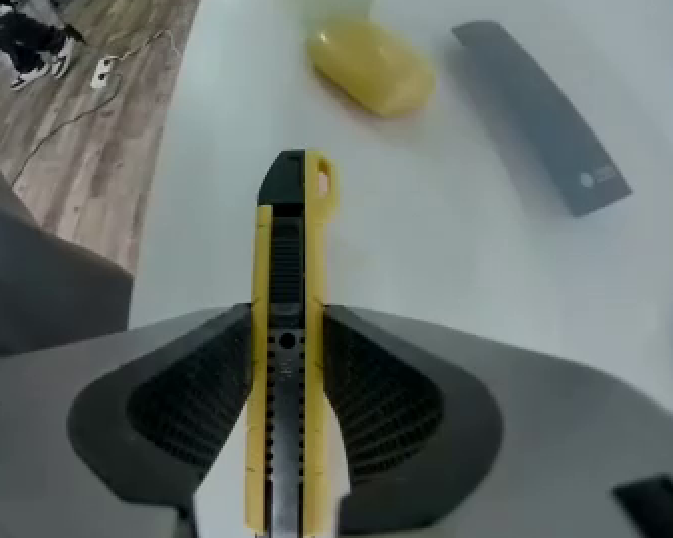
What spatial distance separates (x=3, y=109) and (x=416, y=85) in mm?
2341

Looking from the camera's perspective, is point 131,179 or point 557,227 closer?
point 557,227

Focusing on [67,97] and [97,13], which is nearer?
[67,97]

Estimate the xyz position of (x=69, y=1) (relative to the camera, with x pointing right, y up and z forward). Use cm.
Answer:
(-221.8, 207.2, 125.3)

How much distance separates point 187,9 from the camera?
3.927 feet

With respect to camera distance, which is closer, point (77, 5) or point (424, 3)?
point (424, 3)

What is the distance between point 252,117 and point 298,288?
0.425 feet

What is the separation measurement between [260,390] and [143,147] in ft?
4.038

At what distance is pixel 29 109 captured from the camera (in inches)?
39.63

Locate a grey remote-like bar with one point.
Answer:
(543, 137)

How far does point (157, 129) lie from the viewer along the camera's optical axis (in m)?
0.997

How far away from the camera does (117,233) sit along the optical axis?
2.995 ft

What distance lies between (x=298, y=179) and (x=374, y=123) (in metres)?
0.095

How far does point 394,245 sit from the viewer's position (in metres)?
0.169

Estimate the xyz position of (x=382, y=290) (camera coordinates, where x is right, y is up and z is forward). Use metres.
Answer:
(0.024, -0.011, 0.164)

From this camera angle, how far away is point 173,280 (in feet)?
0.530

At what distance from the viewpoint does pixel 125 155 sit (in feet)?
3.176

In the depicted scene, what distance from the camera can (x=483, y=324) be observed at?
6.41 inches
